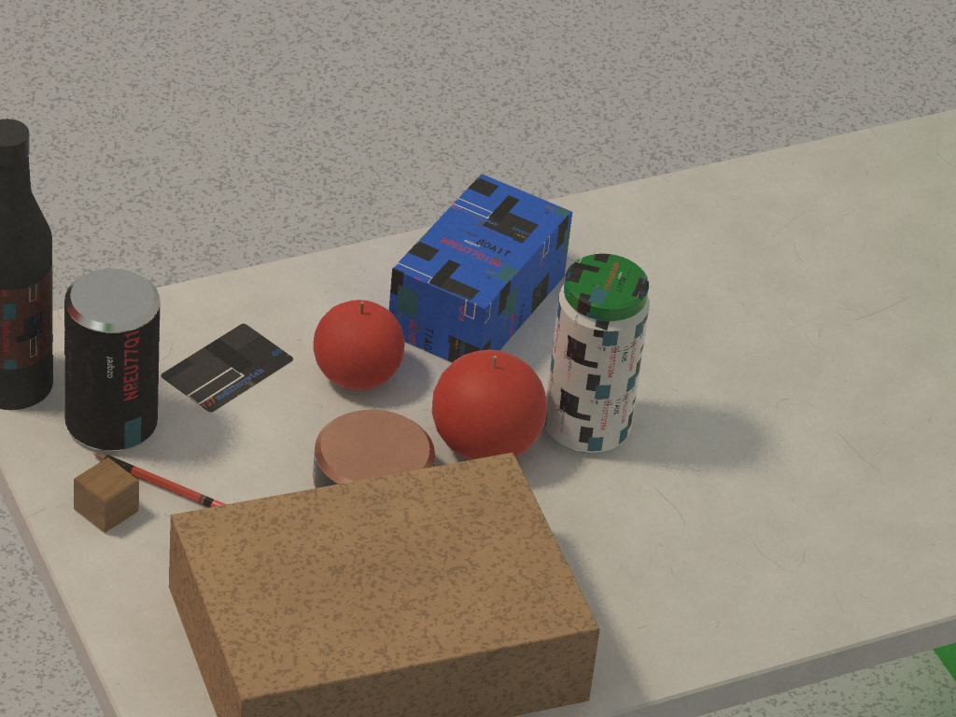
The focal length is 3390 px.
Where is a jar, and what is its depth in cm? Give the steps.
Pixel: (597, 353)
Edges: (582, 451), (611, 254)
Apparent size = sqrt((611 - 582)^2 + (451 - 254)^2) = 199 px
Actual size ≈ 15.0 cm
Depth = focal length * actual size / apparent size = 3390 * 15.0 / 199 = 255.5 cm
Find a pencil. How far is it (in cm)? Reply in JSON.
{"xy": [163, 483], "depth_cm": 238.2}
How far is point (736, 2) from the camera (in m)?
4.064
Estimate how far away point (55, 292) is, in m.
3.581
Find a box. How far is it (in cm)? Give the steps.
Pixel: (385, 599)
Edges: (189, 643), (571, 573)
Apparent size = sqrt((571 - 189)^2 + (643 - 573)^2) = 388 px
Actual size ≈ 25.9 cm
Depth = focal length * actual size / apparent size = 3390 * 25.9 / 388 = 226.3 cm
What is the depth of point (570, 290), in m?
2.361
